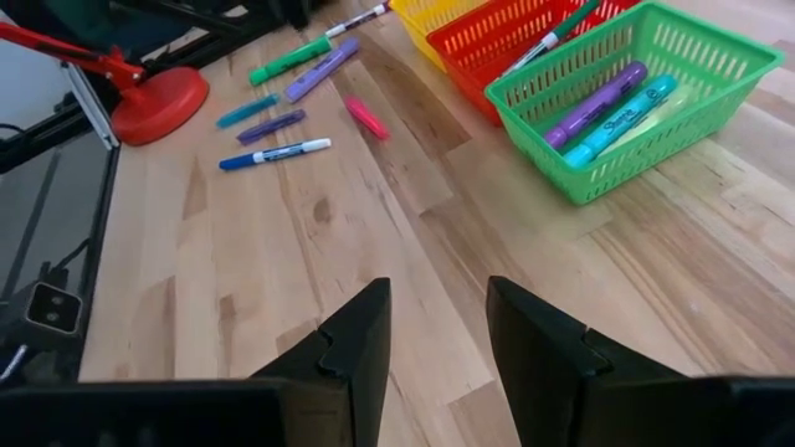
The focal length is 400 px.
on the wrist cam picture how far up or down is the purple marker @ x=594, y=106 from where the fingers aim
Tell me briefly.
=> Offset is 3.1 centimetres up.
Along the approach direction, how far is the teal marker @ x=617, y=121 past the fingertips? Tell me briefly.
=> Looks like 21.1 centimetres.
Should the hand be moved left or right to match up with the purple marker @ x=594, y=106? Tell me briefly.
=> The purple marker @ x=594, y=106? right.
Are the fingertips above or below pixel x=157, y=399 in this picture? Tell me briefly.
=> The fingertips appear above pixel x=157, y=399 in the picture.
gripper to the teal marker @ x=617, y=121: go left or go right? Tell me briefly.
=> Right, I think.
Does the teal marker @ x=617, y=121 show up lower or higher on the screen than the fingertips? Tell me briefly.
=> The teal marker @ x=617, y=121 is higher in the camera image.
